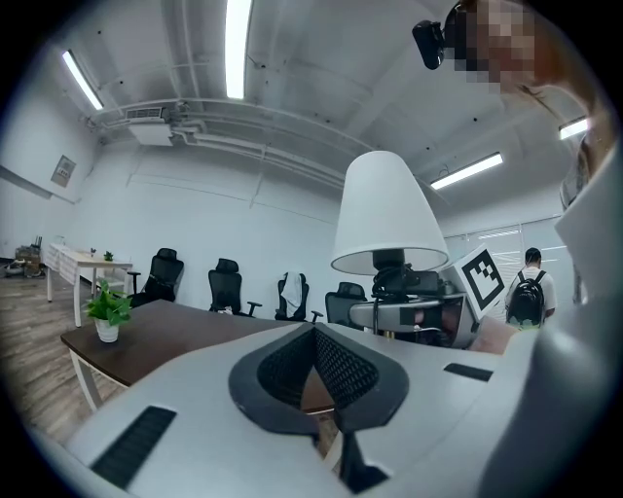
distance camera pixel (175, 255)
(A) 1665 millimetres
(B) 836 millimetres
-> (A)
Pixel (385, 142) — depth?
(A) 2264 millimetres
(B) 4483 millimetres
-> (A)
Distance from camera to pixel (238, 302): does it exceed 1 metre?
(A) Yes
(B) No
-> (A)
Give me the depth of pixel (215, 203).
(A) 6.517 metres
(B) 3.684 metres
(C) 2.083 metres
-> (C)
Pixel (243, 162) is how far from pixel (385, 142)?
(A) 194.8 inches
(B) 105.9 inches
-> (B)
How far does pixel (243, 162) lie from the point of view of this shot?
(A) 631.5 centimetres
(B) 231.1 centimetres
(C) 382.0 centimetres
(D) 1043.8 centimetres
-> (B)
